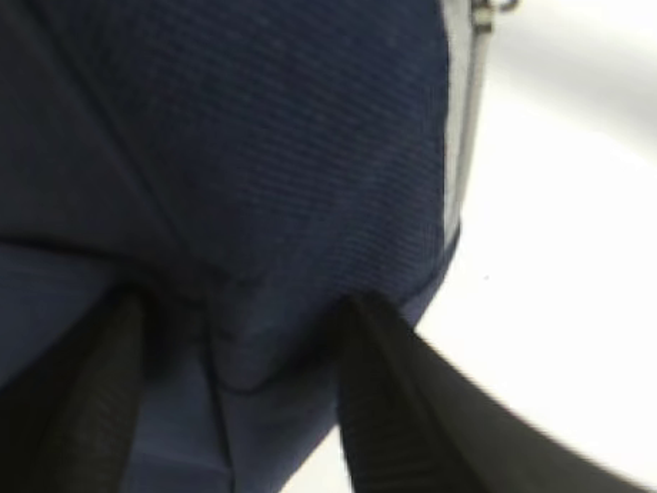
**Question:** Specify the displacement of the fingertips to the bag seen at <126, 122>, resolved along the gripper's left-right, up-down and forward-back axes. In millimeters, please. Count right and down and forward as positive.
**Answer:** (-15, -50, -23)

